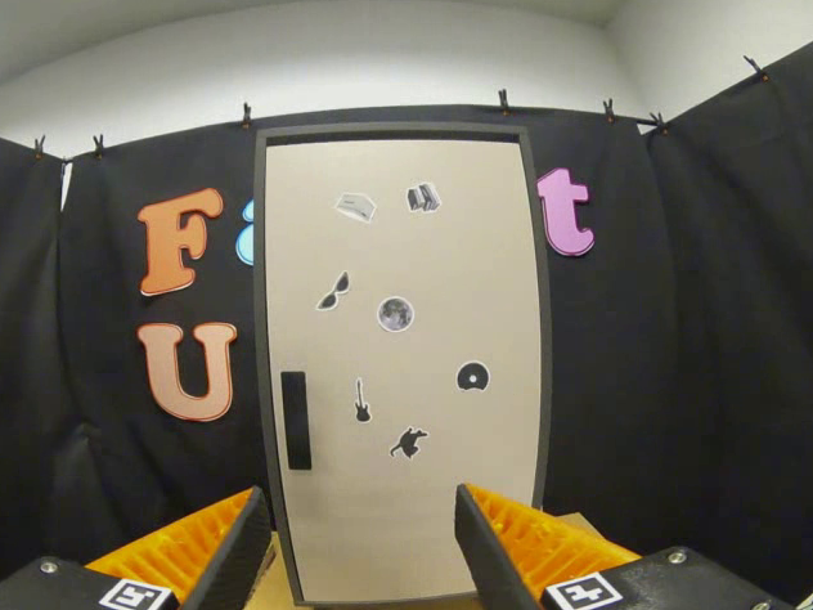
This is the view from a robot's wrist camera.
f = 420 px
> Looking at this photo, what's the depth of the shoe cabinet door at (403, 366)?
About 19.7 inches.
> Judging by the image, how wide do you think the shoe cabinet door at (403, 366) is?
About 14.5 inches.
